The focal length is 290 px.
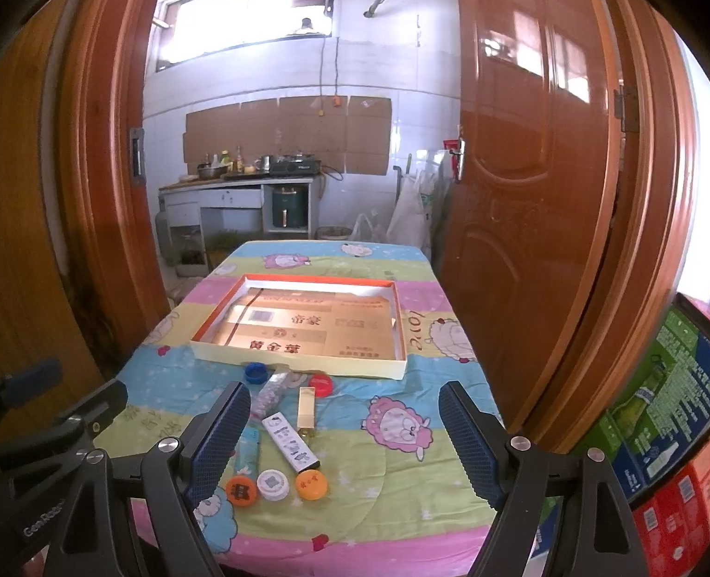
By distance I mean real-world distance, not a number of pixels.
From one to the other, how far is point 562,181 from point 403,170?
1.832 m

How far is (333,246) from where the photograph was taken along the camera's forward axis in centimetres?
81.3

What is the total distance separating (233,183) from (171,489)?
1.965 m

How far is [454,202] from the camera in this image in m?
1.158

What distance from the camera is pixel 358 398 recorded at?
32.5 centimetres

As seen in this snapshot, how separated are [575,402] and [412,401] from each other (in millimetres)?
435

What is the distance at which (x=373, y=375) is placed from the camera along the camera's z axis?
35.3 cm

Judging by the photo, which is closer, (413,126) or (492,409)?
(492,409)

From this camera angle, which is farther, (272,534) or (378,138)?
(378,138)

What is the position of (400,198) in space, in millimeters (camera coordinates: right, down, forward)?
(298, -584, 1783)

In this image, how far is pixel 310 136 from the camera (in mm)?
2043

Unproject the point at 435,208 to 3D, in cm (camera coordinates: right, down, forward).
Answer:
(50.8, -51.1, 172.3)

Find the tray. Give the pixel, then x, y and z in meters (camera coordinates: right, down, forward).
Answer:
(301, 364), at (-0.068, 0.096, 0.352)

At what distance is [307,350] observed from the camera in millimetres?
400

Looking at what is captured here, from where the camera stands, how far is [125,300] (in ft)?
1.157

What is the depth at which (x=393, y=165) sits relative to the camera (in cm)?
214.1

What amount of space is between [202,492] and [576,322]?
0.663 m

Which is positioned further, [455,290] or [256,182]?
[256,182]
